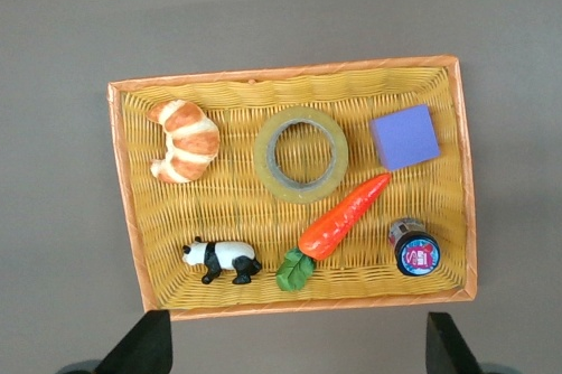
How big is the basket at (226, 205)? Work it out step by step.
True span ~ 39.8 cm
Opposite edges: (123, 203), (471, 176)
Span in the image = sqrt((471 - 123)**2 + (203 - 176)**2) = 349 px
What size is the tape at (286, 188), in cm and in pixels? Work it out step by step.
True span ~ 11.1 cm
Opposite edges: (301, 106), (301, 203)
Span in the image = 203 - 106 = 97 px
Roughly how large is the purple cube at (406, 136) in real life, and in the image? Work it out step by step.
True span ~ 6.6 cm
Opposite edges: (376, 146), (433, 129)
Span in the image = sqrt((433 - 376)**2 + (146 - 129)**2) = 59 px
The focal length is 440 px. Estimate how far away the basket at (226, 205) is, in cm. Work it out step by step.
Distance from the camera = focal length * true span / span in the image = 440 * 39.8 / 349 = 50.2 cm
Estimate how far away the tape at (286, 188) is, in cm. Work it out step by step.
Distance from the camera = focal length * true span / span in the image = 440 * 11.1 / 97 = 50.4 cm
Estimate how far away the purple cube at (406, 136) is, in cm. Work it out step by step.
Distance from the camera = focal length * true span / span in the image = 440 * 6.6 / 59 = 49.2 cm
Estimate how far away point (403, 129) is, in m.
0.482
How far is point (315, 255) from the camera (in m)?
0.526
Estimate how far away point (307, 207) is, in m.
0.559
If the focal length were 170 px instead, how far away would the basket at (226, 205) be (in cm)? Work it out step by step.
Distance from the camera = focal length * true span / span in the image = 170 * 39.8 / 349 = 19.4 cm
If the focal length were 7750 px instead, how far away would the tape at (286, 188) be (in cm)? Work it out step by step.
Distance from the camera = focal length * true span / span in the image = 7750 * 11.1 / 97 = 886.9 cm
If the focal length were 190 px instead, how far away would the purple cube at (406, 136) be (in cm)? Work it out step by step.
Distance from the camera = focal length * true span / span in the image = 190 * 6.6 / 59 = 21.3 cm
